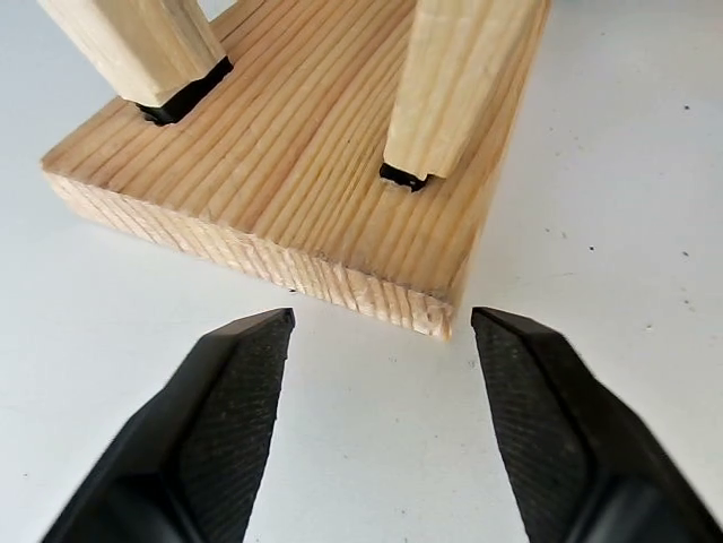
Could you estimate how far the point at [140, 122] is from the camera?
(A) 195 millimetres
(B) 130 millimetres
(B)
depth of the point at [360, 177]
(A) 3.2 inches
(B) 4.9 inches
(B)
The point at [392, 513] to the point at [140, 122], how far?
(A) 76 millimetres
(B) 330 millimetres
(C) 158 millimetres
(C)
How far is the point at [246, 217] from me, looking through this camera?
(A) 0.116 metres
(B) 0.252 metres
(A)
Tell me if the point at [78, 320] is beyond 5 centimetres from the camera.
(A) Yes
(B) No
(A)
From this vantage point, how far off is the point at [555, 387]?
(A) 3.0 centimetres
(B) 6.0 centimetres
(B)
